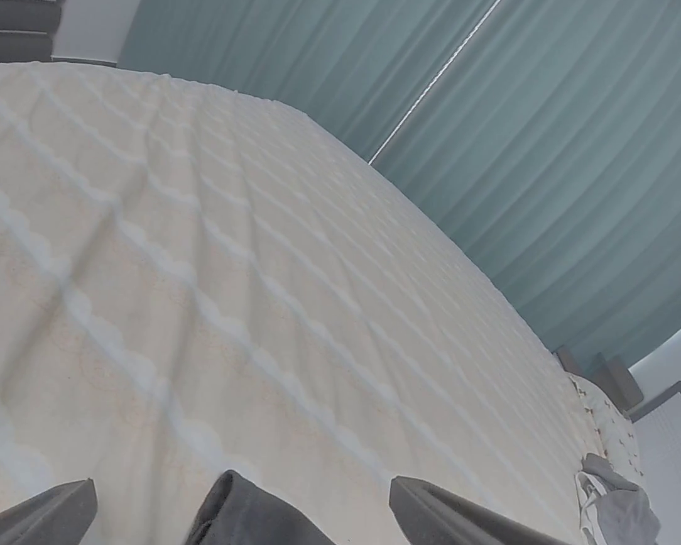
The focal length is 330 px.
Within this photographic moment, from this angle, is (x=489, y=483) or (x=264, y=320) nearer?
(x=264, y=320)

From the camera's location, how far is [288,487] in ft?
0.522

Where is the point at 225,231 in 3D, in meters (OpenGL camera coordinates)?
(-0.104, 0.040, -0.289)

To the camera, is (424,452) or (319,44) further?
(319,44)

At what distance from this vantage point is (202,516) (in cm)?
11.4

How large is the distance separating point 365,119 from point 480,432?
1436 mm

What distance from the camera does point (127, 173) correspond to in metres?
0.257

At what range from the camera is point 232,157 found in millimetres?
442

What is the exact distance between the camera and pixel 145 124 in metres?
0.354

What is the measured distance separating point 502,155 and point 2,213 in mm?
1646

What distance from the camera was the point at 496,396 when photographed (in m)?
0.494

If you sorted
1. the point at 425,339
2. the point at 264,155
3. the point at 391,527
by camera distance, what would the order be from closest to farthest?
the point at 391,527 < the point at 425,339 < the point at 264,155

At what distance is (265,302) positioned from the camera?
0.851 ft

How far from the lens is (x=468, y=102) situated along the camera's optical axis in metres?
1.369

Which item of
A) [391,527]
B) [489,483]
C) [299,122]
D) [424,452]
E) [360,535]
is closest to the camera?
[360,535]

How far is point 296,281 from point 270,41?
5.345 feet

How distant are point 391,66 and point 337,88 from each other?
0.865 feet

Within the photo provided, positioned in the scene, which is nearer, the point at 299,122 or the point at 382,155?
the point at 299,122

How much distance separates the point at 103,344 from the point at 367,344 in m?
0.241

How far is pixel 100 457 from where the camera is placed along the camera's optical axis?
0.335 ft

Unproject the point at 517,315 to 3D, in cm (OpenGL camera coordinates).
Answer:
(68.7, -14.3, -123.1)

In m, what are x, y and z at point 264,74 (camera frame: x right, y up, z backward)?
(-0.323, 1.003, -1.512)

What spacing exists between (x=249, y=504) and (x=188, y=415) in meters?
0.058
